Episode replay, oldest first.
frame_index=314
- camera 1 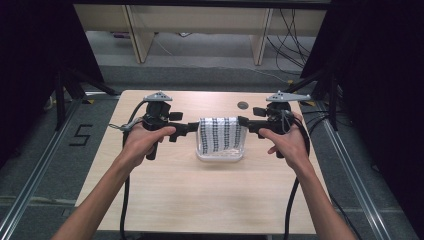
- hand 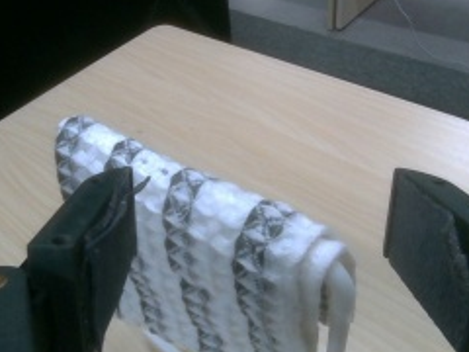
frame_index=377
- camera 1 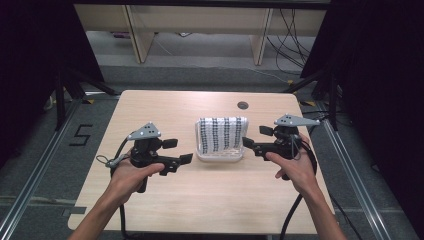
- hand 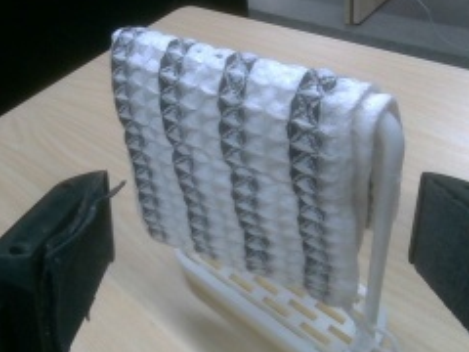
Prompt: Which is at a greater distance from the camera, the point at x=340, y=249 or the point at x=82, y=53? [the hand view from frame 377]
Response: The point at x=82, y=53

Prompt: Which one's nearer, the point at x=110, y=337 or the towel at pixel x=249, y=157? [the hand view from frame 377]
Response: The towel at pixel x=249, y=157

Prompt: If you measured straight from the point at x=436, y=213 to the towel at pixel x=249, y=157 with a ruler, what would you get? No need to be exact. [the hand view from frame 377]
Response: 10cm

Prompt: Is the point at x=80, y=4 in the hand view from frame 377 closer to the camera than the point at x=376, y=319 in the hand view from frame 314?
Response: No

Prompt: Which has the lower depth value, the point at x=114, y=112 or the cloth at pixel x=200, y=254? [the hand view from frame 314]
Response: The cloth at pixel x=200, y=254

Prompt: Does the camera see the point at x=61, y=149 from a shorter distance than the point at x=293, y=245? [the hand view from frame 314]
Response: No

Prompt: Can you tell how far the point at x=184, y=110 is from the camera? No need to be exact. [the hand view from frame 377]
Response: 19cm

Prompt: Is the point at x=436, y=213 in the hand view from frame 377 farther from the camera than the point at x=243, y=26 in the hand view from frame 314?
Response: No

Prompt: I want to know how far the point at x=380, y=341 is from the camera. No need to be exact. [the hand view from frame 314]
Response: 31cm

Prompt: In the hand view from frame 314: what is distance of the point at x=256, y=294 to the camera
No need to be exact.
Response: 15cm

